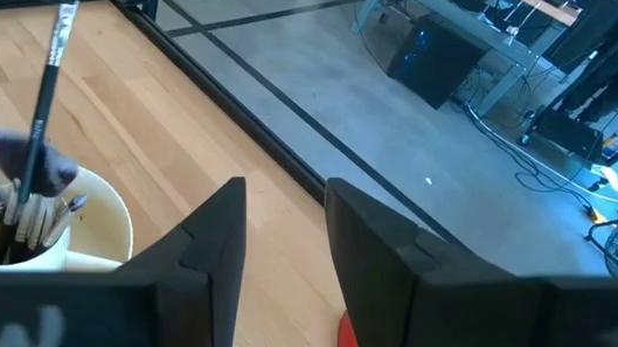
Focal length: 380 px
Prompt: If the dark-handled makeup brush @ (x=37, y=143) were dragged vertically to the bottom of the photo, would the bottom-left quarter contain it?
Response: Yes.

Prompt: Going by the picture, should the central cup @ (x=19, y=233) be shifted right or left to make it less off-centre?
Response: Right.

